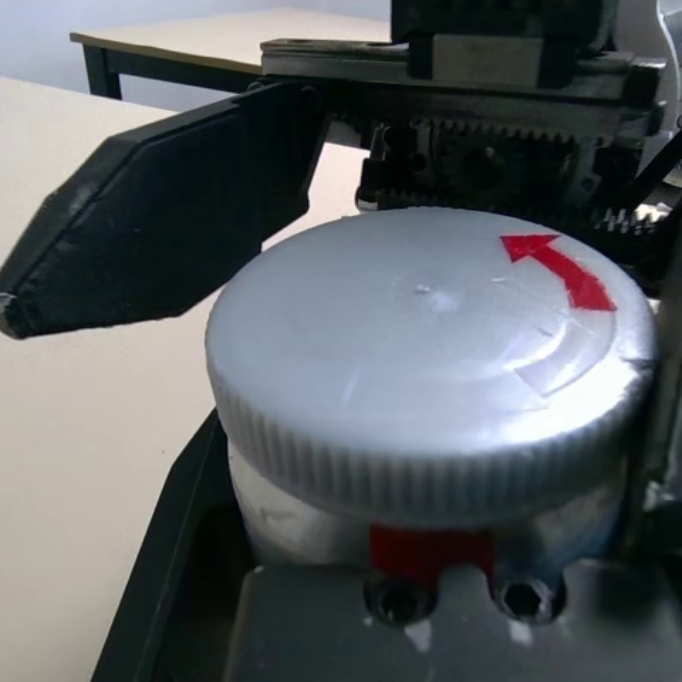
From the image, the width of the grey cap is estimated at 5.5 centimeters.
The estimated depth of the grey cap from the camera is 6.6 centimeters.
